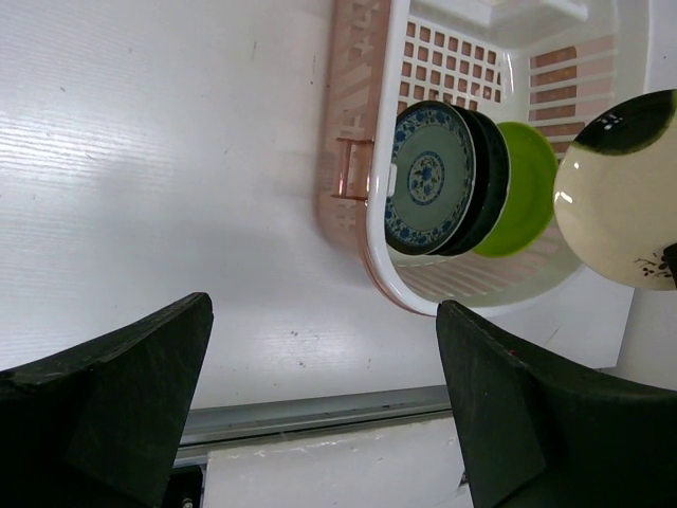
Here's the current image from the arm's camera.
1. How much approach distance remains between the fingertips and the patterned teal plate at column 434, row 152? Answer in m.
0.250 m
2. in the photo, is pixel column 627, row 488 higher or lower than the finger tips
lower
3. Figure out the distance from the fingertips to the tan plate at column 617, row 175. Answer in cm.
31.5 cm
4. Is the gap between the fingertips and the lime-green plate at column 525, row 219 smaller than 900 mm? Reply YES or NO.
YES
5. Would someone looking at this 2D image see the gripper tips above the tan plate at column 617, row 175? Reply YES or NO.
NO
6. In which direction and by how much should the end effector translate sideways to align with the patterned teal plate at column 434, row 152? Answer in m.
right by 0.096 m
